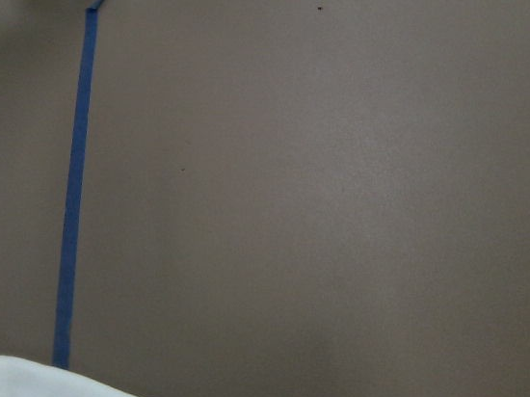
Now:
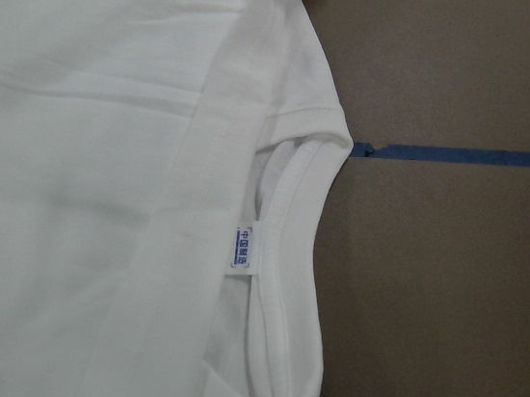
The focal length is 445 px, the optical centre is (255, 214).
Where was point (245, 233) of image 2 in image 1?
out of view
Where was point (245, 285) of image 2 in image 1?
out of view
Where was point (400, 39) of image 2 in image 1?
[318, 299]
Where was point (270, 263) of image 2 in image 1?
out of view
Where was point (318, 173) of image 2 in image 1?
out of view
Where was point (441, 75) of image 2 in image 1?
[368, 346]
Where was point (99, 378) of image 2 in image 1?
out of view
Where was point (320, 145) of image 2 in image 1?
out of view
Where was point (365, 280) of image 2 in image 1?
out of view
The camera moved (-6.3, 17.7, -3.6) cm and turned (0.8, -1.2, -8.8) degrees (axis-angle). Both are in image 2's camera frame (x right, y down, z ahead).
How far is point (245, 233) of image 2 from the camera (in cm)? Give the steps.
Match in image 1: out of view, so can't triangulate
Depth ≈ 23.4 cm
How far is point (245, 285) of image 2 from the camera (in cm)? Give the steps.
Match in image 1: out of view, so can't triangulate
Depth ≈ 22.2 cm
